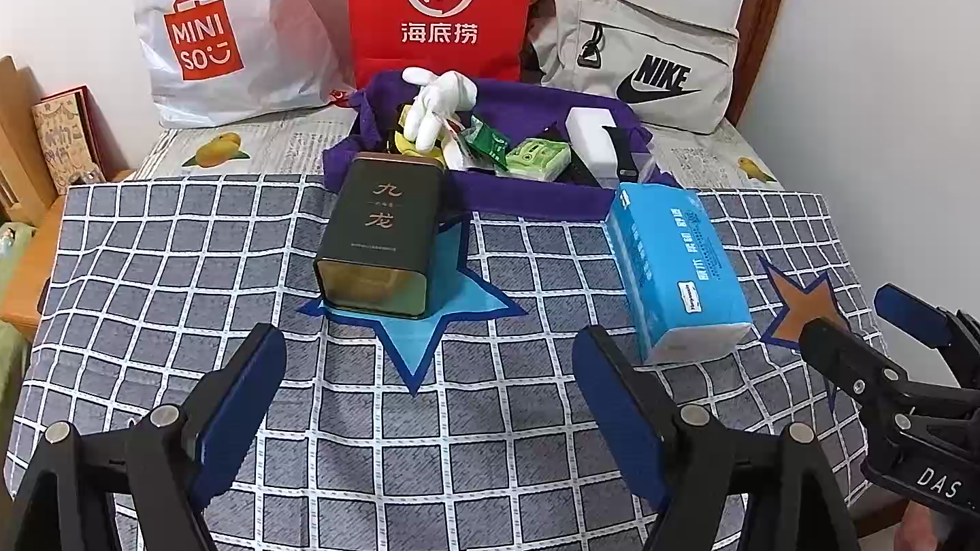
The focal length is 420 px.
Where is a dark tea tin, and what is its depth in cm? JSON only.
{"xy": [378, 239], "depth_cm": 28.7}
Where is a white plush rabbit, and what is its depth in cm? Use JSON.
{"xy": [436, 105], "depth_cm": 39.0}
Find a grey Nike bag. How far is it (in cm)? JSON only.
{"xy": [636, 58], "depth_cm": 49.0}
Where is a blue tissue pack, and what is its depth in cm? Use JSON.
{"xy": [674, 272], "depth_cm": 27.8}
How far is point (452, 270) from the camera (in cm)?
34.5
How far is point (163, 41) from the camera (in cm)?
39.0
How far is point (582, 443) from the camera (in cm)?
24.1
